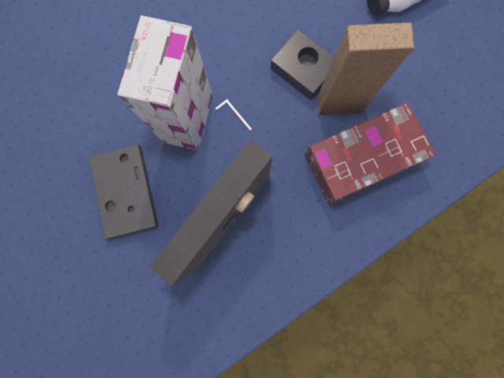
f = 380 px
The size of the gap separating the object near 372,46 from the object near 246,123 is 8.8 centimetres.
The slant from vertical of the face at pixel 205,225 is 90°.
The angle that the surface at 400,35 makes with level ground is 0°.
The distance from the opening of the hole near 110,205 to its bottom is 0.8 centimetres.
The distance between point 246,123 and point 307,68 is 10.2 centimetres.
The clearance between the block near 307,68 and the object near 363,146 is 6.2 centimetres.
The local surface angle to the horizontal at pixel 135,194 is 0°.
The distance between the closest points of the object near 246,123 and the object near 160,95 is 0.8 centimetres.
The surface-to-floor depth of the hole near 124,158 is 0.8 centimetres.
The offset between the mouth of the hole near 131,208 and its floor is 0.8 centimetres.
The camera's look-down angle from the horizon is 82°.
